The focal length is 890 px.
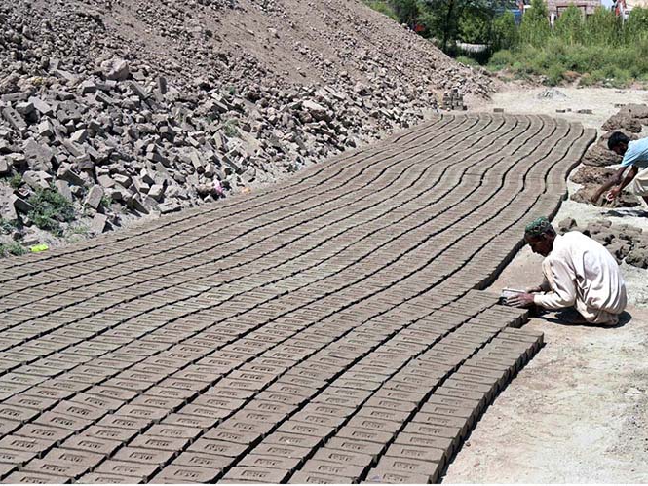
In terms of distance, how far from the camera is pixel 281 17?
16391 millimetres

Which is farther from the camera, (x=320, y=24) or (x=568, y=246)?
(x=320, y=24)

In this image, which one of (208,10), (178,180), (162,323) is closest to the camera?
(162,323)

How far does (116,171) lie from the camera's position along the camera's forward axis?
9.05m

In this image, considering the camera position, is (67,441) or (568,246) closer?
(67,441)

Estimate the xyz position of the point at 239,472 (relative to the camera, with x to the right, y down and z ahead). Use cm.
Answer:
(-36, 98, 379)

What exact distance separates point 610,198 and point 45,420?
6159mm

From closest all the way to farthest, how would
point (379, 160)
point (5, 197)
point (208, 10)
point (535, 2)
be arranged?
point (5, 197) < point (379, 160) < point (208, 10) < point (535, 2)

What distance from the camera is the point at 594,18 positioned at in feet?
78.7

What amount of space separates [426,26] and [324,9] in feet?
22.2

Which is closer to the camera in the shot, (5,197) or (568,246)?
(568,246)

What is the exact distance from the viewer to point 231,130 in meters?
11.0

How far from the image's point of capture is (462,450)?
4.30m

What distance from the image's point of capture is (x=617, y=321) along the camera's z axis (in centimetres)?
594

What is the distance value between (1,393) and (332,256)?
10.9 ft

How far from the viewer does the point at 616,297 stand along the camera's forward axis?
5793mm

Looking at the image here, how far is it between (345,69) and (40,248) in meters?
9.06

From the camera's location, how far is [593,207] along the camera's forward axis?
932cm

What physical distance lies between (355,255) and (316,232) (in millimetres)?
793

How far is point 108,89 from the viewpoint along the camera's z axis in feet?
34.3

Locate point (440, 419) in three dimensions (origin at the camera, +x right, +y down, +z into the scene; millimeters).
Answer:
(572, 862, 4342)

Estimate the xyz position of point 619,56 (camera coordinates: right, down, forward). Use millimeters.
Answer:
(7085, -4489, 21242)

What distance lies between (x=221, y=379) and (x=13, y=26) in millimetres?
7609
